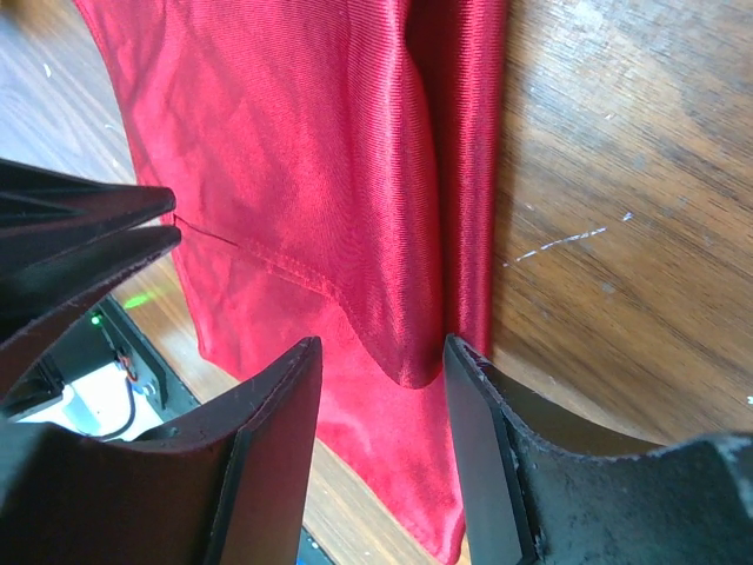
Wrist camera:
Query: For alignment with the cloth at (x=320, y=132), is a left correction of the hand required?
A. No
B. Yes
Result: B
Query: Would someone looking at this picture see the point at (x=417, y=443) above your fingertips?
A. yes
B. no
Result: B
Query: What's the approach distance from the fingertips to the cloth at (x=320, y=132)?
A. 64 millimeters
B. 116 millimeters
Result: A
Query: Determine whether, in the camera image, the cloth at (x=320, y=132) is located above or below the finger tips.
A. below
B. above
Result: B
